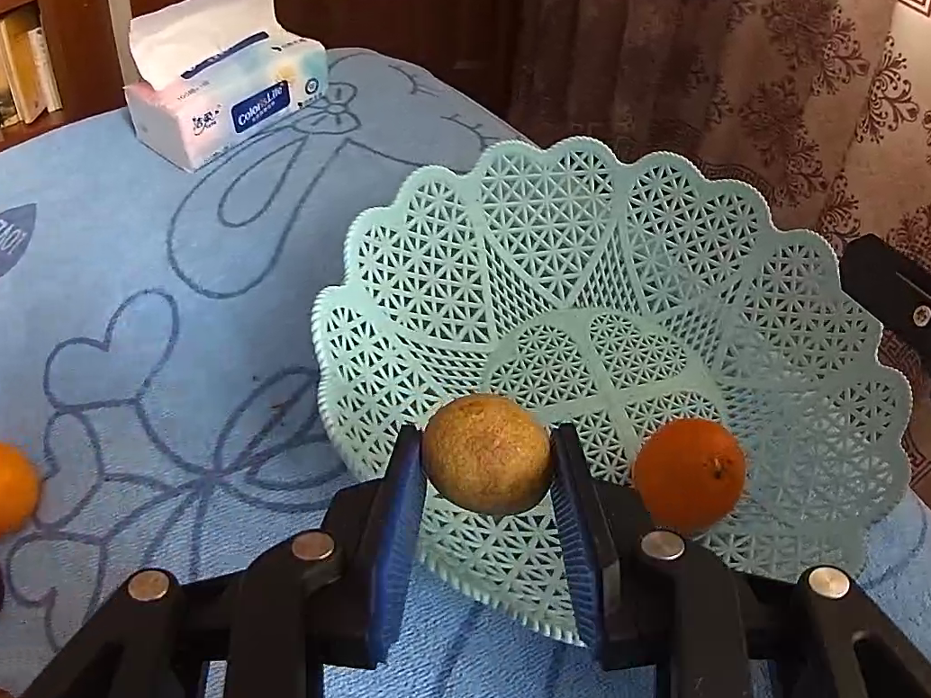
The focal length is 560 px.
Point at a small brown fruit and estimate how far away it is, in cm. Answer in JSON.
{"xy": [484, 451], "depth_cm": 10.6}
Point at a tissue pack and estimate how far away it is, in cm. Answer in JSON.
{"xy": [214, 57], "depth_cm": 31.6}
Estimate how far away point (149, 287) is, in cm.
23.6
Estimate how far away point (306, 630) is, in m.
0.060
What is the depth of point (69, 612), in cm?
12.8
